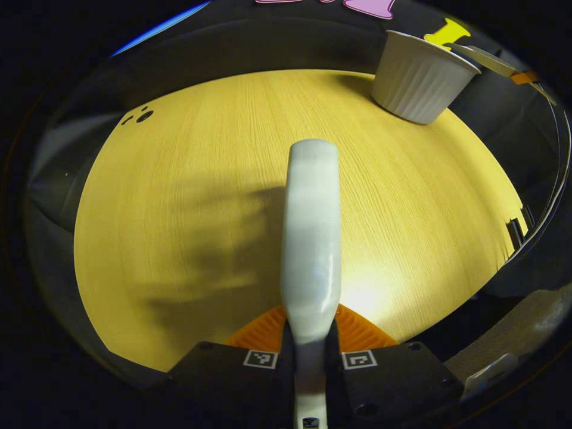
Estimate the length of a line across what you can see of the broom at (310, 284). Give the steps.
Actual size ~ 3.0 cm
Edge pixels: (280, 284), (340, 284)
Size in the image = 340 - 280 = 60 px
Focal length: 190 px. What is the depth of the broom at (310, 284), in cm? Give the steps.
Distance = focal length * actual size / size in the image = 190 * 3.0 / 60 = 9.5 cm
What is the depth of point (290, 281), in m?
0.090
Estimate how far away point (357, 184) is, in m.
0.220
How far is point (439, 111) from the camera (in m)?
0.248
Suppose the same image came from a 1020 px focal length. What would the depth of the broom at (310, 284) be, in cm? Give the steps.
Distance = focal length * actual size / size in the image = 1020 * 3.0 / 60 = 51.0 cm
